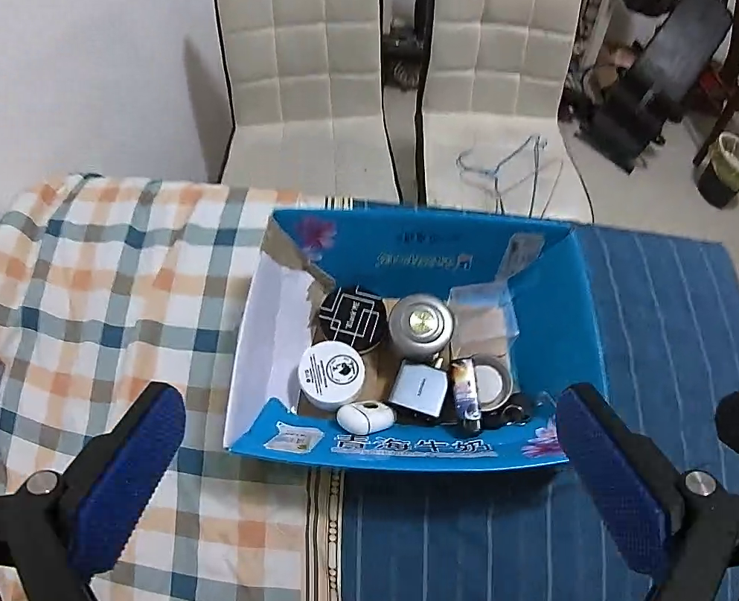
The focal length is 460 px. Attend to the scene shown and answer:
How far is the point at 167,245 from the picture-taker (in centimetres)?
54.9

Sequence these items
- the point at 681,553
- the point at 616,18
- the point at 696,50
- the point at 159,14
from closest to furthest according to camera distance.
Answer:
the point at 681,553 < the point at 159,14 < the point at 696,50 < the point at 616,18

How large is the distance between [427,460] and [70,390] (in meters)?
0.41

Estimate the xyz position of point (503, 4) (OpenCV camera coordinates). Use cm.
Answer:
(31.5, -67.5, 86.8)

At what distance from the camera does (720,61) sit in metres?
1.41

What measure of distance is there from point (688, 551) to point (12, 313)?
67.3 centimetres

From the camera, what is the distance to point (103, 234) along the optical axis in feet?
1.78

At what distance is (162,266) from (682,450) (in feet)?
2.25

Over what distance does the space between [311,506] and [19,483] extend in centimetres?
35.6

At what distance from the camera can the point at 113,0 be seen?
63.0 cm

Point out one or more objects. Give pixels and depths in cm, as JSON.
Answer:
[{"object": "white jar", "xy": [332, 370], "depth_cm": 44.7}, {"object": "silver round tin", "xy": [423, 324], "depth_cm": 46.3}, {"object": "plaid cloth", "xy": [97, 282], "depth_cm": 51.3}, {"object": "dark tube", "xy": [466, 392], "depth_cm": 43.8}, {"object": "blue striped cloth", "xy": [514, 566], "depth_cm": 39.5}, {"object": "white oval case", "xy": [363, 417], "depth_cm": 42.2}]

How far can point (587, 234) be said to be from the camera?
23.12 inches

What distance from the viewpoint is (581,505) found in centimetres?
42.5

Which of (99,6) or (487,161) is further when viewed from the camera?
(487,161)

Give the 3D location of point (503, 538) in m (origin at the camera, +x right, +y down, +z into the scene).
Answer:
(0.135, 0.246, 0.410)

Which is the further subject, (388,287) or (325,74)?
(325,74)

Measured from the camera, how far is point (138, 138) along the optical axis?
884mm

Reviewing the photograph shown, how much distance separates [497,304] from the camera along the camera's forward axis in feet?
1.70
